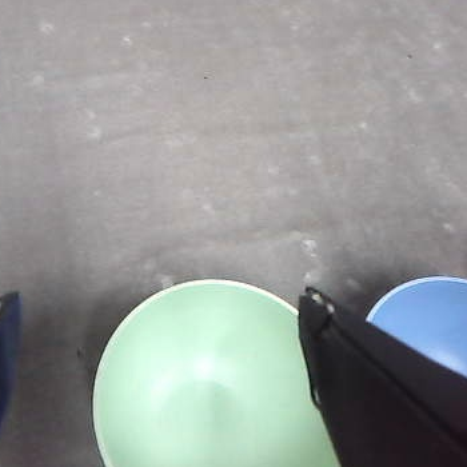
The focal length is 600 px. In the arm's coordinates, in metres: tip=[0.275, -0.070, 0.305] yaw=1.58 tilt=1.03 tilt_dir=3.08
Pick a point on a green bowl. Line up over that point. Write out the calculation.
Green bowl: pixel (211, 402)
Spot straight below the gripper: below the picture
Gap right in the picture ≈ 0.063 m
Gap up in the picture ≈ 0.078 m
Picture right, in the arm's axes = (cos(yaw), sin(yaw)) = (cos(1.58), sin(1.58)) = (-0.009, 1.000)
Picture up, in the arm's axes = (-sin(yaw), cos(yaw)) = (-1.000, -0.009)
Move = gap right · picture right + gap up · picture up = 0.063 · (-0.009, 1.000) + 0.078 · (-1.000, -0.009) = (-0.079, 0.062) m
Target = tip + move = (0.275, -0.070) + (-0.079, 0.062) = (0.196, -0.008) m
Length of the move = √((-0.079)² + 0.062²) = 0.100 m
Lined up before moving (within 0.02 m)? 0.100 ≥ 0.02, so no
